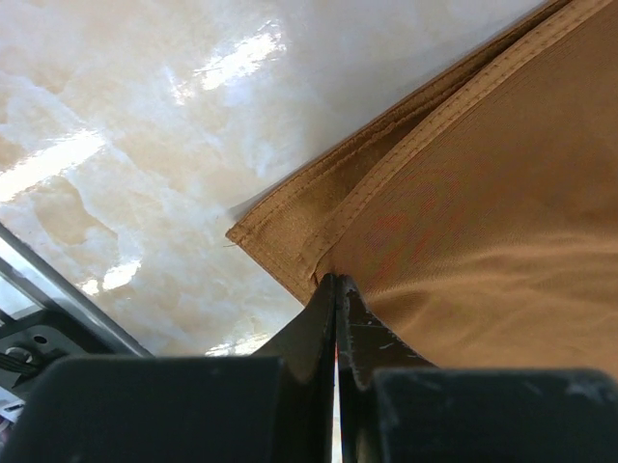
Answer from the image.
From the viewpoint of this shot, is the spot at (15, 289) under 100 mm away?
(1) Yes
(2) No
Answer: (2) No
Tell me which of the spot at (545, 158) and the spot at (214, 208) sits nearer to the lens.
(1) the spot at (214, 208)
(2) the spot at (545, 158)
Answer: (2) the spot at (545, 158)
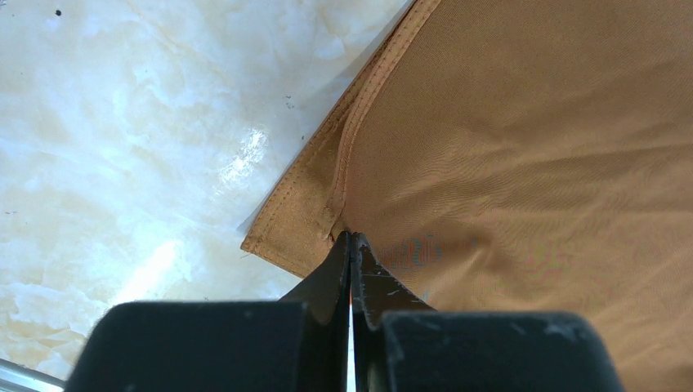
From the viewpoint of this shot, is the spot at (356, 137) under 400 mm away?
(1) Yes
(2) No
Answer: (1) Yes
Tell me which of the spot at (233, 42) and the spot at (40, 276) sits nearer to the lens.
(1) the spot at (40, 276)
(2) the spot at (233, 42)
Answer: (2) the spot at (233, 42)
